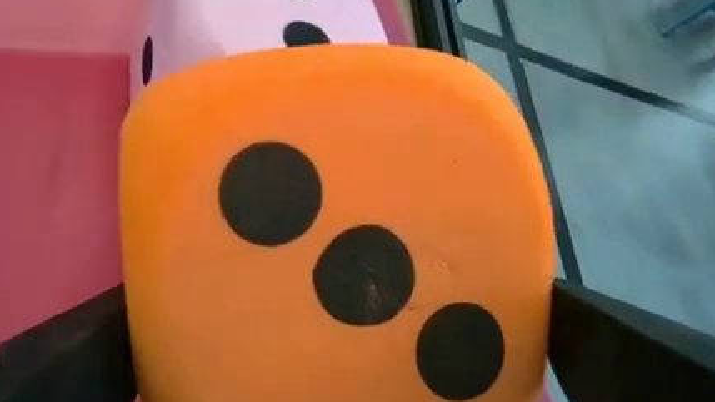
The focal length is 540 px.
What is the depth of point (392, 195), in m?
0.085
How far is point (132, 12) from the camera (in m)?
0.220
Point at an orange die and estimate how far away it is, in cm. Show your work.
Position in the image: (337, 264)
Edges: (128, 290), (554, 251)
Span in pixels = √((554 − 128)² + (290 − 251)²) = 428 px
True span ≈ 7.1 cm
Depth = focal length × true span / span in pixels = 540 × 7.1 / 428 = 9.0 cm
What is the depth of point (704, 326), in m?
1.808
